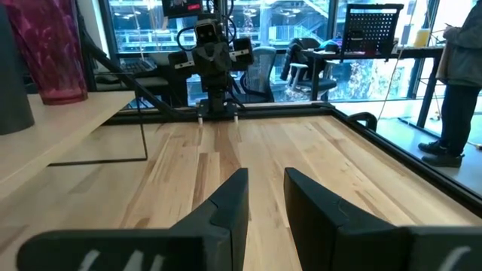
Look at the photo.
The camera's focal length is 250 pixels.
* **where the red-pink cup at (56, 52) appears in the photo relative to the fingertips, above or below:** above
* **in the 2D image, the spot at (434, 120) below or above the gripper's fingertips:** above
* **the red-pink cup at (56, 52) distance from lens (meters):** 0.359
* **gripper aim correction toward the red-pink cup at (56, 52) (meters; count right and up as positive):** [-0.292, +0.047]
